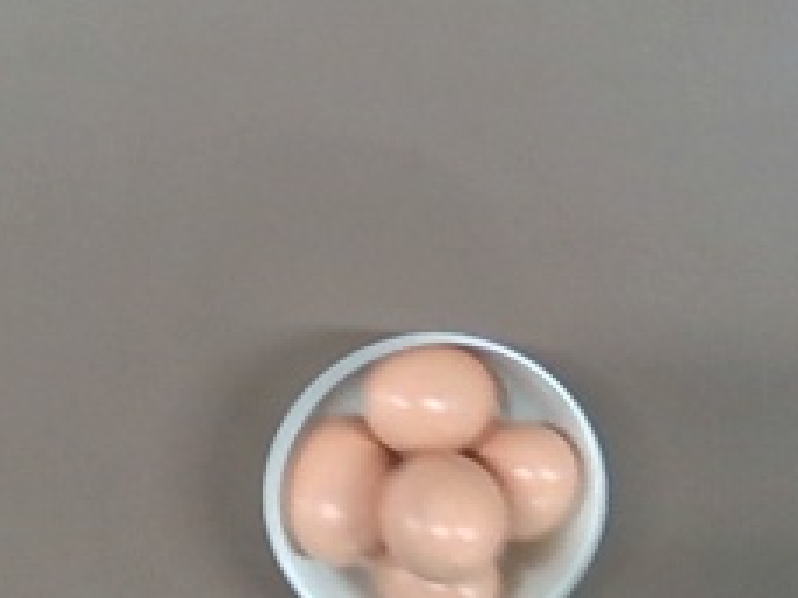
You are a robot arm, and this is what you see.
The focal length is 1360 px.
Q: Could a parallel gripper set to 8 centimeters close around the egg seen at (425, 400)? Return a boolean.
A: true
